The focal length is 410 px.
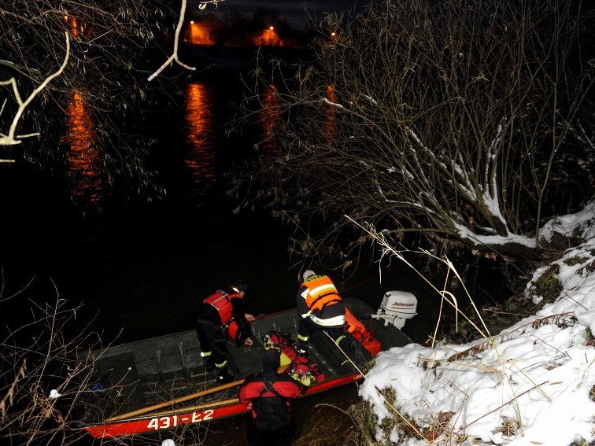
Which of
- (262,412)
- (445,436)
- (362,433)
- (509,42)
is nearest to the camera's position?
(445,436)

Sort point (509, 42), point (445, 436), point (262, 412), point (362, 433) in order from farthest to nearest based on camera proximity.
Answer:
point (509, 42)
point (262, 412)
point (362, 433)
point (445, 436)

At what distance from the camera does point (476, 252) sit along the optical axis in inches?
269

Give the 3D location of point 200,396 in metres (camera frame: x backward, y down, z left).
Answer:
(-6.03, 2.55, 1.42)

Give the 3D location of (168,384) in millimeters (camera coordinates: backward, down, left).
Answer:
(-6718, 2632, 2109)

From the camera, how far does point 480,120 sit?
22.8 ft

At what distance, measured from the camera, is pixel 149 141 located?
5513 millimetres

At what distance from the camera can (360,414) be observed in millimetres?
4733

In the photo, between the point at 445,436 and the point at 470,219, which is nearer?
the point at 445,436

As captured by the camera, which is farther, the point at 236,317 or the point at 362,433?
the point at 236,317

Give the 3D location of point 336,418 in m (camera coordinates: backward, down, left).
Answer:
(-6.37, 3.04, -0.61)

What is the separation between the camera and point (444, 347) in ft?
15.2

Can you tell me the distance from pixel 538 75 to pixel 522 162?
146 centimetres

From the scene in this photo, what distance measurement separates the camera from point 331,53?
6.69 m

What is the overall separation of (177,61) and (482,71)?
479 cm

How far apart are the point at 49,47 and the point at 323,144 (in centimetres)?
414

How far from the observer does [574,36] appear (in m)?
6.04

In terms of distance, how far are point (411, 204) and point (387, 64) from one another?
2.29 m

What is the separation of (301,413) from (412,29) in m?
6.31

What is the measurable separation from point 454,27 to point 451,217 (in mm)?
3034

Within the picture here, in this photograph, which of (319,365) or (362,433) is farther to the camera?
(319,365)

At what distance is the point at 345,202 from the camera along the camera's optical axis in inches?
315

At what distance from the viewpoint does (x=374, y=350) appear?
7065mm
